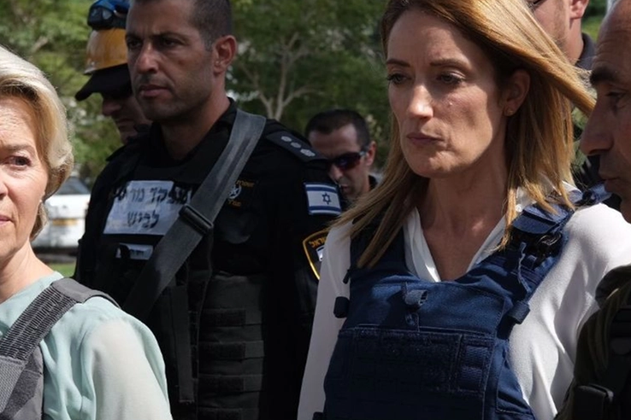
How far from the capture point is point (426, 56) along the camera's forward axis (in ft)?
9.42

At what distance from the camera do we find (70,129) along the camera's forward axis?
291 cm

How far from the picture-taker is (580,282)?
266 cm

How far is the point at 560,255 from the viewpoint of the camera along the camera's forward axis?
8.89ft

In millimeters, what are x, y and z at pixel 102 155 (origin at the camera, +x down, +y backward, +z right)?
(-1093, -26112, -4300)

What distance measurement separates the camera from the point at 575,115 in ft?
12.0

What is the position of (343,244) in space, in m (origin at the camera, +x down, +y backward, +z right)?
(0.08, -3.02, 0.07)

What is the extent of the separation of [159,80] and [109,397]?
6.84ft

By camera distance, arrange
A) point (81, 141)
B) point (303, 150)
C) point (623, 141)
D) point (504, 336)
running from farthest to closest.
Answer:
point (81, 141) > point (303, 150) > point (504, 336) > point (623, 141)

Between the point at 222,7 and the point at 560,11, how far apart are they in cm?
127

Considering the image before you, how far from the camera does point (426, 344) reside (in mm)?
2649

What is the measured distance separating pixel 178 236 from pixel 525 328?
5.31ft

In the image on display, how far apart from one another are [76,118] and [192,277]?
22455mm

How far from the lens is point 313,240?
3.96 m

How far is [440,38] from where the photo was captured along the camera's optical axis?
9.41ft

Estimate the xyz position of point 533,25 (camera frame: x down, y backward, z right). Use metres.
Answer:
(-0.42, -2.94, 0.50)

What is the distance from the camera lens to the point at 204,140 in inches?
170

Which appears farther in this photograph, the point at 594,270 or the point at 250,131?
the point at 250,131

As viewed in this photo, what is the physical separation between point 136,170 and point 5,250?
68.6 inches

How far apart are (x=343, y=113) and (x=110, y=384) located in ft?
19.8

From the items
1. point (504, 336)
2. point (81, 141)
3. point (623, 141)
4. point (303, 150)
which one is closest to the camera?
point (623, 141)

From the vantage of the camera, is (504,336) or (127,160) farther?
(127,160)

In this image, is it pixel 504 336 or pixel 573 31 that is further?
pixel 573 31
